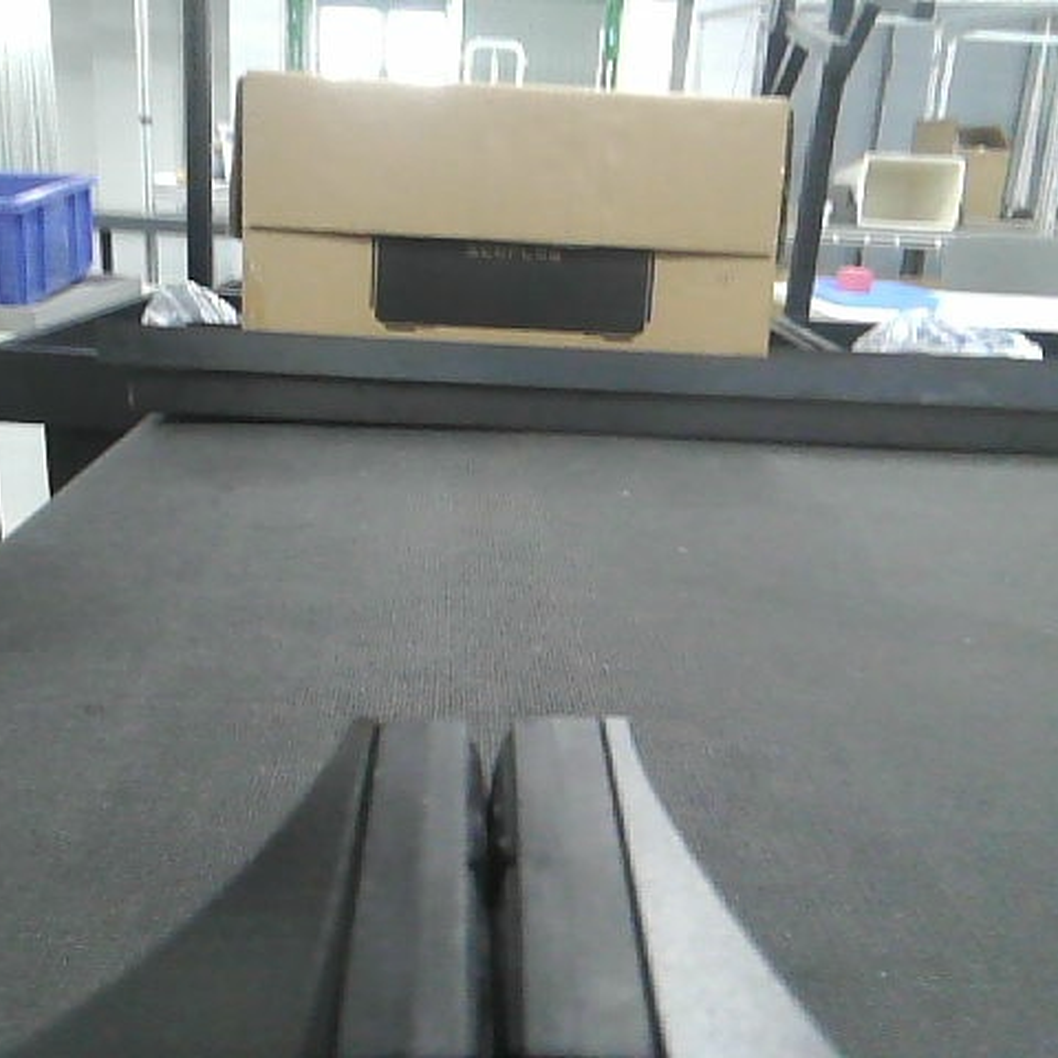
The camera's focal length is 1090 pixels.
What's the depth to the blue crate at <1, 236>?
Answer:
1363 millimetres
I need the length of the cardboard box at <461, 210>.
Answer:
460 millimetres
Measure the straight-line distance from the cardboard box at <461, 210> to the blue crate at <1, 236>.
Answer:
737 millimetres
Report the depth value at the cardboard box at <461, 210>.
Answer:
909 millimetres
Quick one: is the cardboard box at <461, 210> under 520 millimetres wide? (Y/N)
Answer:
Y
